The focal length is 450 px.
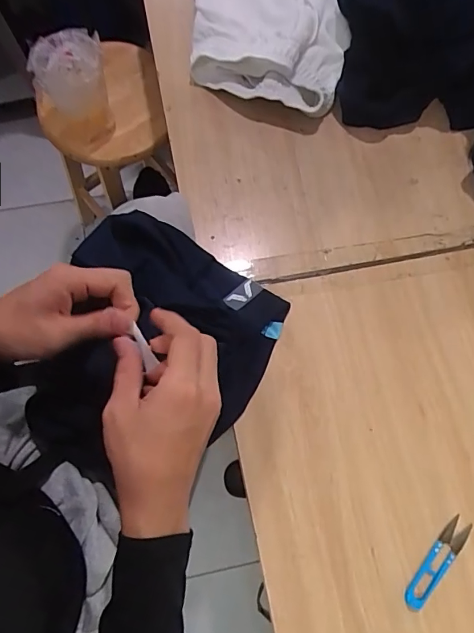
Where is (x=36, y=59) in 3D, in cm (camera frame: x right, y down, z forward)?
(-35.0, -44.7, 78.4)

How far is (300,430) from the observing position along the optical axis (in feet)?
1.920

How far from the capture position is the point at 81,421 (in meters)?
0.433

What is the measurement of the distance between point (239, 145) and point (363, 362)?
0.383 metres

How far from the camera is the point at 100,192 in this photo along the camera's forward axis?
5.079 feet

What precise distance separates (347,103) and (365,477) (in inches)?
21.99

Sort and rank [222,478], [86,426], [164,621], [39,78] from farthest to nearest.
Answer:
[222,478] > [39,78] > [86,426] > [164,621]

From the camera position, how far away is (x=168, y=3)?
77.1 cm

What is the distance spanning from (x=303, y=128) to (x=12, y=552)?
67.1cm

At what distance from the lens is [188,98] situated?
2.418 ft

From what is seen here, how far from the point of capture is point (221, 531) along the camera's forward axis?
1282 millimetres

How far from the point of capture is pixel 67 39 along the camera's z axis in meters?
0.799

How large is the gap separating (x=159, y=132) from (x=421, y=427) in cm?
76.0

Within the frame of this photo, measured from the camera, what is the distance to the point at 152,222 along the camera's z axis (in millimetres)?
574

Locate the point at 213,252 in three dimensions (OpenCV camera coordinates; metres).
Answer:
(-0.034, -0.093, 0.652)

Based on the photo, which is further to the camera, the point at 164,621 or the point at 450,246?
the point at 450,246

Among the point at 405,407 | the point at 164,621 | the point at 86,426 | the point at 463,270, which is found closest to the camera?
the point at 164,621

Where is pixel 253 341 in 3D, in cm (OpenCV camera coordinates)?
(2.2, 3.4, 59.6)

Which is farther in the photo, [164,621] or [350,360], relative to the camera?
[350,360]

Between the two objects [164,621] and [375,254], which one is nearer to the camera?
[164,621]

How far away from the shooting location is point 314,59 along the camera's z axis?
716 mm

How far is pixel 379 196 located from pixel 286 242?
17.2 centimetres

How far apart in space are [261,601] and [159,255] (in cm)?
112.2
